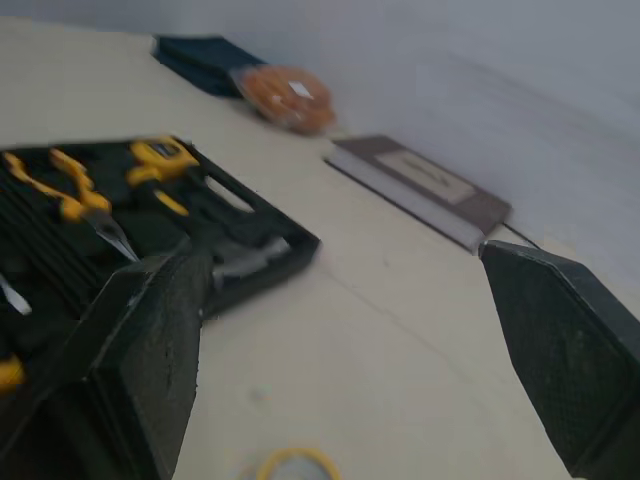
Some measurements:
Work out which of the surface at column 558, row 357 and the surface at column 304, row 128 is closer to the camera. The surface at column 558, row 357.
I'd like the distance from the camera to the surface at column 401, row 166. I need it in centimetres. 60.1 centimeters.
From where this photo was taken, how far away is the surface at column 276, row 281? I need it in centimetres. 31.8 centimeters.
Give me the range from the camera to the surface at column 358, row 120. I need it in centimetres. 73.4 centimeters.
